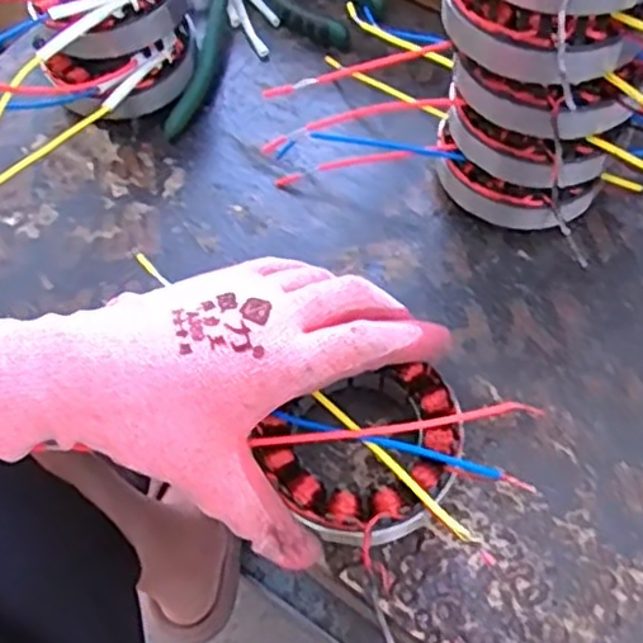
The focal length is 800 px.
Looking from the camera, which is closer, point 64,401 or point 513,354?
point 64,401

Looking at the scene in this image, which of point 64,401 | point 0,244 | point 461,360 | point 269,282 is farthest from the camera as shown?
point 0,244

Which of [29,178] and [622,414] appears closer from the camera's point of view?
[622,414]

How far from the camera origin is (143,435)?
0.945 feet

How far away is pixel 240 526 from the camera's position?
312mm

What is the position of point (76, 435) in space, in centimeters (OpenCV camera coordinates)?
(-8.6, 4.0, 28.3)

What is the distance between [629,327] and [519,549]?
0.403 feet

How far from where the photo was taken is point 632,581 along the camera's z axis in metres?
0.324

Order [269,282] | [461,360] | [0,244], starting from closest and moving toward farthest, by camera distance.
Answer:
[269,282], [461,360], [0,244]

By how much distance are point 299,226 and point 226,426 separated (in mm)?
154

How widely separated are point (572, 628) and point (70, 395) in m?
0.213

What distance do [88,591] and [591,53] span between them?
38.7 centimetres

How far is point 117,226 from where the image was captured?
16.76 inches

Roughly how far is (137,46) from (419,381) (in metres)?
0.233

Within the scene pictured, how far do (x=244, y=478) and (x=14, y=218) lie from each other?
0.719 feet

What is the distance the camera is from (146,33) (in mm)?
415

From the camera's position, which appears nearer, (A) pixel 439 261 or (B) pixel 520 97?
(B) pixel 520 97

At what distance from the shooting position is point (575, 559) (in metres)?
0.330

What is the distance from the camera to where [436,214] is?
42.2 cm

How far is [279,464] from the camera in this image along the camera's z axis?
12.92 inches

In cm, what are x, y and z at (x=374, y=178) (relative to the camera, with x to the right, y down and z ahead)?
(2.9, -7.8, 43.4)

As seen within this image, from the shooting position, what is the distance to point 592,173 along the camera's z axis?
0.370 m

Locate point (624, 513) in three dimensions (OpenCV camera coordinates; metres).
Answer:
(0.128, 0.081, 0.339)
